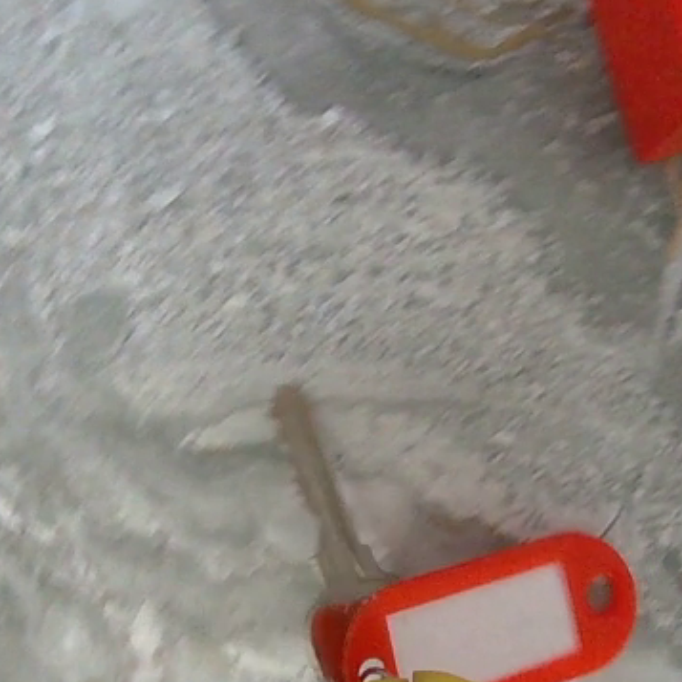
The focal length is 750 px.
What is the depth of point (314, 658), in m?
0.124
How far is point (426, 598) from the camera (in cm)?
11.1
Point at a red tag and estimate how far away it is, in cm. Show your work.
Position in the image: (528, 618)
Edge pixels: (328, 679), (635, 587)
Apparent size = sqrt((635 - 328)**2 + (679 - 587)**2) = 320 px
Real size ~ 5.2 cm
Depth = focal length * real size / apparent size = 750 * 5.2 / 320 = 12.2 cm
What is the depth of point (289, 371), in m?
0.121
